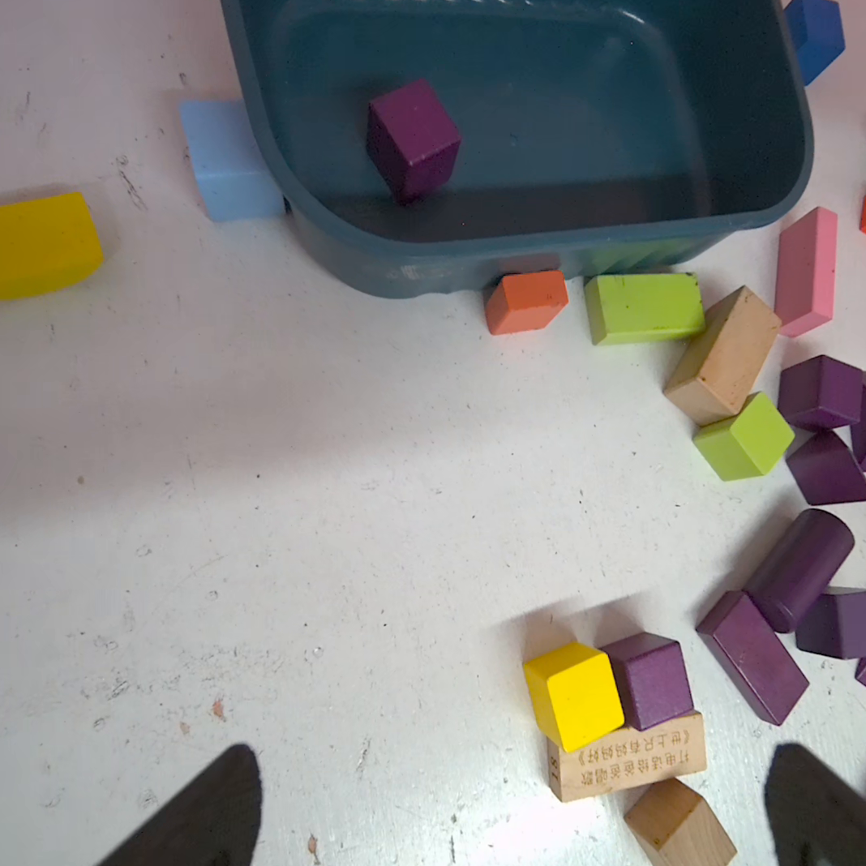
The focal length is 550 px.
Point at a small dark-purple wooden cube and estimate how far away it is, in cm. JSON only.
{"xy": [820, 386], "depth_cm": 28.5}
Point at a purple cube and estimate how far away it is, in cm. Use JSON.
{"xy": [415, 139], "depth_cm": 22.5}
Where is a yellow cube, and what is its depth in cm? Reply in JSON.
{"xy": [572, 687], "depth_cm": 22.1}
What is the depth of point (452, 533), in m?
0.24
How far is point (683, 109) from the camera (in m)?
0.31
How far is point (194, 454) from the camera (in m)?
0.21
